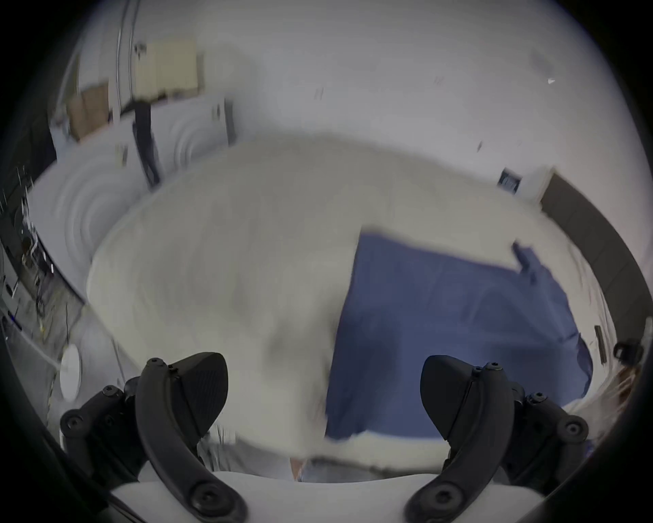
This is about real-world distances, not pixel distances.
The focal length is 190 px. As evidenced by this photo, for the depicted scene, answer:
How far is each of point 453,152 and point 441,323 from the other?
109.5 centimetres

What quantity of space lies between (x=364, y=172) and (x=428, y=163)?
52.4 centimetres

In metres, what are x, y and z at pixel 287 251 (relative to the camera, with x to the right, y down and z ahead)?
(-0.068, -0.020, 0.332)

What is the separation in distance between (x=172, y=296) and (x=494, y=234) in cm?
79.6

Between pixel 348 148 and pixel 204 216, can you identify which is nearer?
pixel 204 216

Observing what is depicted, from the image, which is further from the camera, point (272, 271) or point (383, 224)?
point (383, 224)

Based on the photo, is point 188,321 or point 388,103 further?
point 388,103

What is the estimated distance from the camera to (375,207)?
17.46 inches

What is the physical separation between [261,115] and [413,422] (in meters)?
1.50

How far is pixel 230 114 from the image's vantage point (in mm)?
993

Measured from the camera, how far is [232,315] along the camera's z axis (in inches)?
9.69

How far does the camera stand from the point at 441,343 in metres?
0.23

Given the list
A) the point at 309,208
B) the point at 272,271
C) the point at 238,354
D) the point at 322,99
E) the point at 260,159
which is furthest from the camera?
the point at 322,99

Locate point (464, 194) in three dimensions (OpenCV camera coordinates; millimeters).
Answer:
(544, -270, 613)

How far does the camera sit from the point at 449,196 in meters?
0.56

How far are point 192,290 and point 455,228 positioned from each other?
58.8 cm

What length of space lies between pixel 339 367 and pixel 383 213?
0.34 metres

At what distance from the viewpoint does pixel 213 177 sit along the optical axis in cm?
53.6

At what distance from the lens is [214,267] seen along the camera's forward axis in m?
0.30

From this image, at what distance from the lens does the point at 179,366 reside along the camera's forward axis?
0.06m

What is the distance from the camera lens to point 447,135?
79.5cm

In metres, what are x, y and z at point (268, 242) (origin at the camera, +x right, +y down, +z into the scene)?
(-0.107, -0.036, 0.343)

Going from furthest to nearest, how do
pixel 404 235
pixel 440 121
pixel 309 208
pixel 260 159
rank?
pixel 440 121 → pixel 260 159 → pixel 309 208 → pixel 404 235
